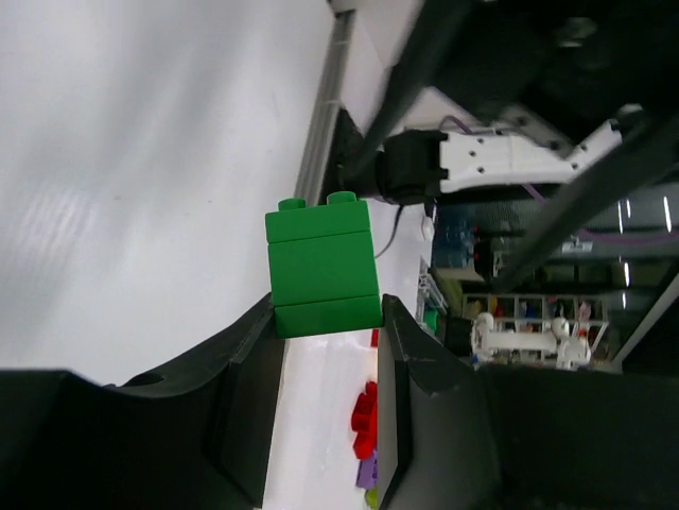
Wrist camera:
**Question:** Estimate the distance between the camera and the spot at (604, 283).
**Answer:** 540.6 cm

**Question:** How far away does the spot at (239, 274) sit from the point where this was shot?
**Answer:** 39.8 cm

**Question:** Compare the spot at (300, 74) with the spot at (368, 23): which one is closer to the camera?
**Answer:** the spot at (300, 74)

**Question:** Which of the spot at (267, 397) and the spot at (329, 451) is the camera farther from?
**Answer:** the spot at (329, 451)

